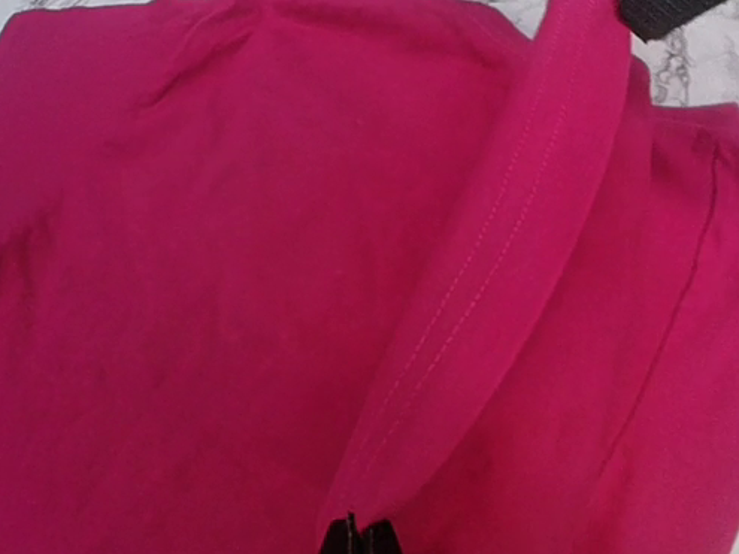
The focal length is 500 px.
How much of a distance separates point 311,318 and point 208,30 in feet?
0.56

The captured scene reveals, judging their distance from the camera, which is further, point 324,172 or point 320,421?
point 324,172

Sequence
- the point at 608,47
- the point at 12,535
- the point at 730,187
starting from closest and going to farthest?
the point at 608,47
the point at 12,535
the point at 730,187

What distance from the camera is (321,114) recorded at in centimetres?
21.4

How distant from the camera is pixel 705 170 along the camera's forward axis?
0.19m

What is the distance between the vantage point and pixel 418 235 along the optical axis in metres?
0.19

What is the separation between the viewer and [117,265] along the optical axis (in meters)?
0.19

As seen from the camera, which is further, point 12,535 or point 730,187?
point 730,187

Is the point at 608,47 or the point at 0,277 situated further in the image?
the point at 0,277

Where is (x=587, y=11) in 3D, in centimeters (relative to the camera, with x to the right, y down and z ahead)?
(6.5, -7.9, 12.6)

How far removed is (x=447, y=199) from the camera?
19.5cm

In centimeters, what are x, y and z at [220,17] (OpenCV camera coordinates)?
(-8.0, -14.0, 23.8)

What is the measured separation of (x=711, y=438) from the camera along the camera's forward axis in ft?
0.50

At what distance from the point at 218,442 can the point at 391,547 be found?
104mm

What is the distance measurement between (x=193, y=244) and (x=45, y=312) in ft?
0.24

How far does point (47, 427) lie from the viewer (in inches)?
6.62

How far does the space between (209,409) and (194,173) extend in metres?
0.10

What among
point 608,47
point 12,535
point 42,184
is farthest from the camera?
point 42,184

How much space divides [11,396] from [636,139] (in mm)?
290

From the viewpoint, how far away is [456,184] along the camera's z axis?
19.7cm

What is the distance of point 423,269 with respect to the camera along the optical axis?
0.607ft

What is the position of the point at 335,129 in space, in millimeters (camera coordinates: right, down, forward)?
(-15, -64, 210)

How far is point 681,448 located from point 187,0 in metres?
0.33
